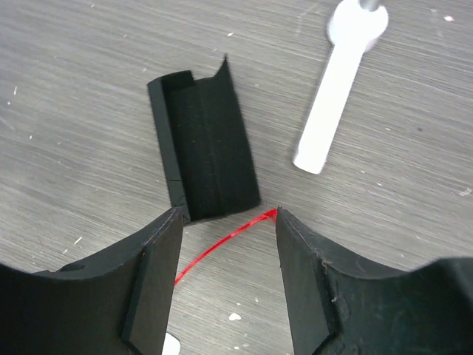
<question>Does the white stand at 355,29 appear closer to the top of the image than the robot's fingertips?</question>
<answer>yes</answer>
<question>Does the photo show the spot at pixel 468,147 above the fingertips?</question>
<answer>yes</answer>
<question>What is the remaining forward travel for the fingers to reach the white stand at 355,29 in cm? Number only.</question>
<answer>24.4</answer>
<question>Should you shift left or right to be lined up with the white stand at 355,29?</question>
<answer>right</answer>
